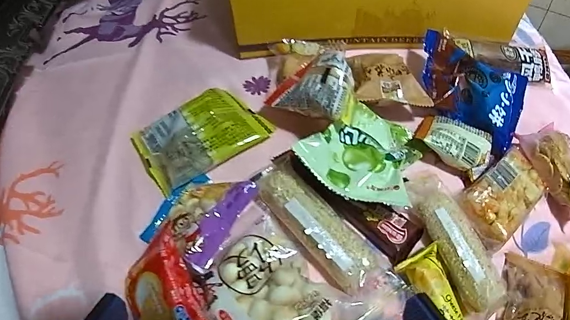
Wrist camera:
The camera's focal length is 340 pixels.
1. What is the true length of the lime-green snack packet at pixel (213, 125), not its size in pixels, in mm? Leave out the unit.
103
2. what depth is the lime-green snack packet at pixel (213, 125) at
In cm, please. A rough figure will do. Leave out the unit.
27
